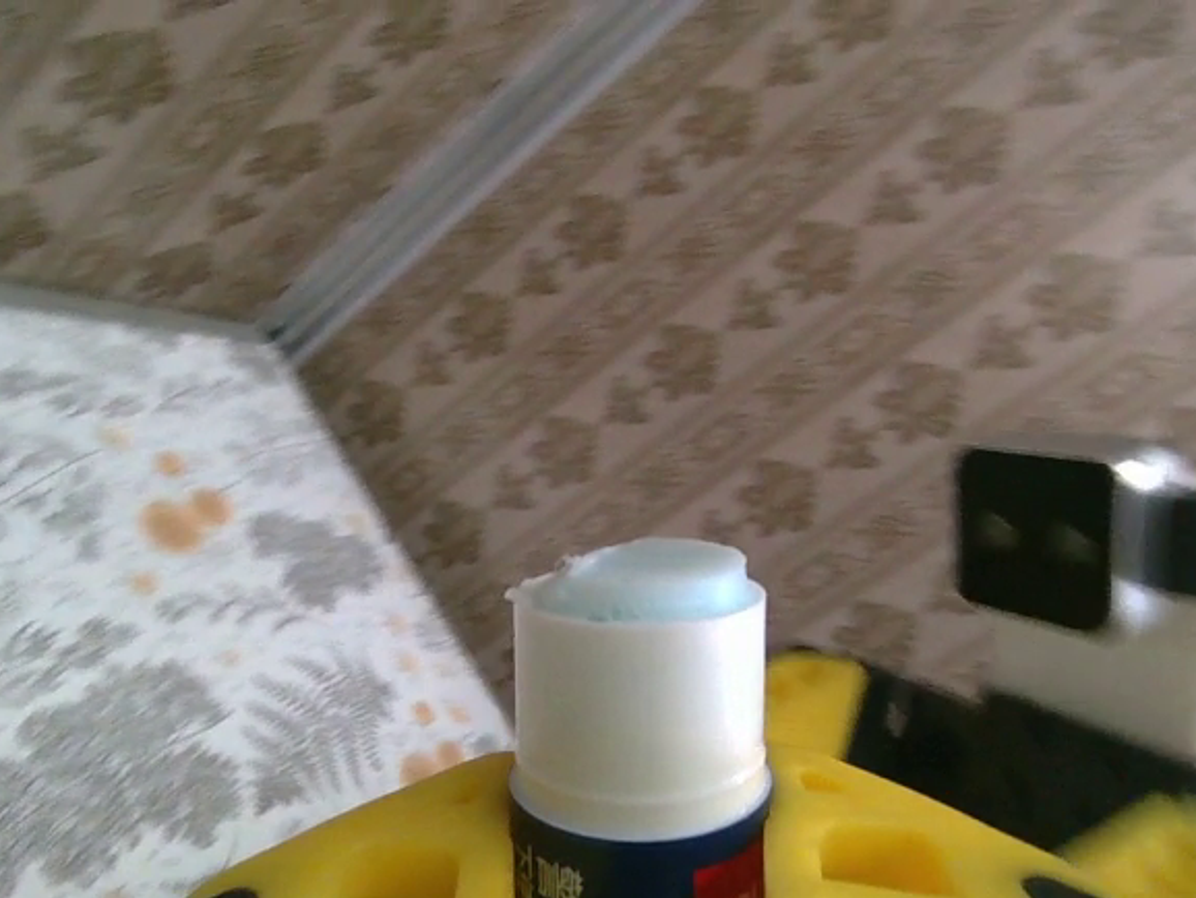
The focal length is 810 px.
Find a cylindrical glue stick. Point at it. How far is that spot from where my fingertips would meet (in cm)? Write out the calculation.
Where the fingertips would meet: at (637, 792), depth ≈ 9.4 cm
Cylindrical glue stick: at (640, 785), depth ≈ 6.5 cm
Ahead = object depth − fingertip depth = 6.5 − 9.4 = -2.9 cm
Right of the fingertips ≈ 0.0 cm
Down from the fingertips ≈ -1.1 cm
Distance = √(ahead² + right² + down²) = √((-2.9)² + 0.0² + (-1.1)²) = 3.1 cm
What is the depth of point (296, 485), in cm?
64.7
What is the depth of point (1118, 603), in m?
0.167
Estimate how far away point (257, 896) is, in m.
0.064
